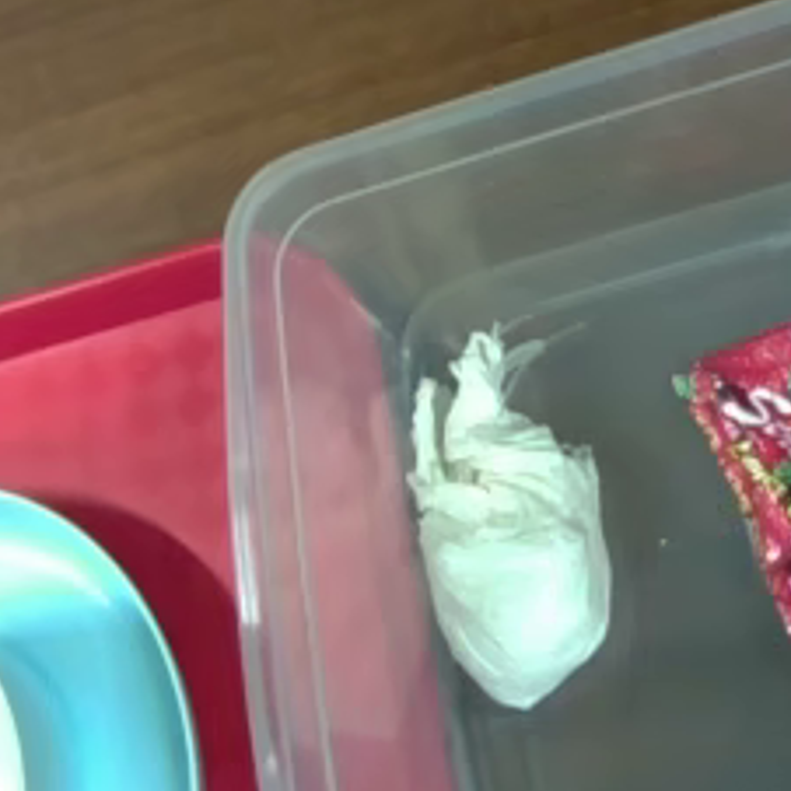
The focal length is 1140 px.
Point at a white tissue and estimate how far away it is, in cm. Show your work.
Position in the image: (505, 484)
Edges: (479, 333), (540, 699)
Span in pixels = √((540 - 479)² + (699 - 333)²) = 371 px
Real span ≈ 9.0 cm
Depth = focal length × real span / span in pixels = 1140 × 9.0 / 371 = 27.7 cm
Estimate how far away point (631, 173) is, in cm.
27.1
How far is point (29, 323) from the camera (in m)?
0.355
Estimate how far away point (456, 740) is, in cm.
28.1
